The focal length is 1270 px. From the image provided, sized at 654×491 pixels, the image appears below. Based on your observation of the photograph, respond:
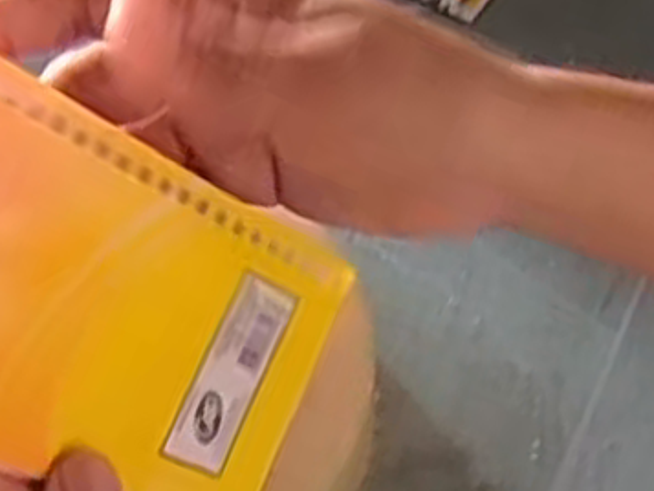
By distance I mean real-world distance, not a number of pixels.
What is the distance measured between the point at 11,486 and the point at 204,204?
0.262 feet

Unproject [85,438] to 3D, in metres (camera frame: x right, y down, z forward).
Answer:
(-0.057, 0.046, 0.302)

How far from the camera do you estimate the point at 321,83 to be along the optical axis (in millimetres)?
274

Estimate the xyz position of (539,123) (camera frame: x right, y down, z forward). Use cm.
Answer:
(5.0, -2.9, 30.3)

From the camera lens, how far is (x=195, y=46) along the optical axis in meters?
0.262

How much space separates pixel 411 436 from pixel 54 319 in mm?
166

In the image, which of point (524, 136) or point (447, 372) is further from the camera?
point (447, 372)

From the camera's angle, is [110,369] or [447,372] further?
[447,372]

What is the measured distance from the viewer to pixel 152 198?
0.300 meters

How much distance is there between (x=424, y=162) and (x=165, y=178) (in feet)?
0.198

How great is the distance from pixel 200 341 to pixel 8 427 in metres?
0.054

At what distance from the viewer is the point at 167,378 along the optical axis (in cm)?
31.6

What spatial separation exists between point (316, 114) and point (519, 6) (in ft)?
0.783

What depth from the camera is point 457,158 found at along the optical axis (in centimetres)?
30.1

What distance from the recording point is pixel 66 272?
292mm

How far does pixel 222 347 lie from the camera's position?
0.324m

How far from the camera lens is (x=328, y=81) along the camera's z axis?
274mm

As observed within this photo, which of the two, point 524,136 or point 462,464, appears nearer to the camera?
point 524,136

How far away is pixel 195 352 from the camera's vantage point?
0.319 m

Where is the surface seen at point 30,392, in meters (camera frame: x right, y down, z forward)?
(-0.068, 0.034, 0.291)

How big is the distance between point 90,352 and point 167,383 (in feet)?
0.078
